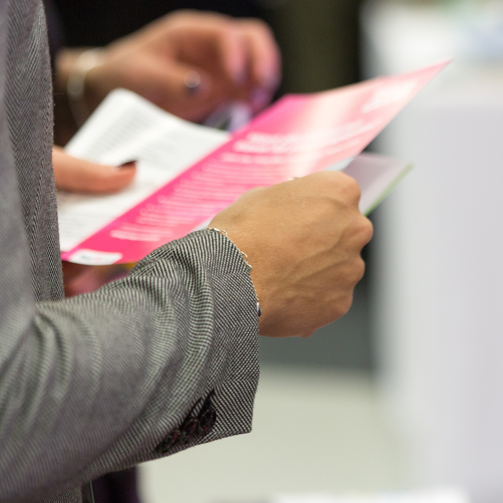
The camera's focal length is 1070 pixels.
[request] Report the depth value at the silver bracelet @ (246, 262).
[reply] roughly 0.612 metres
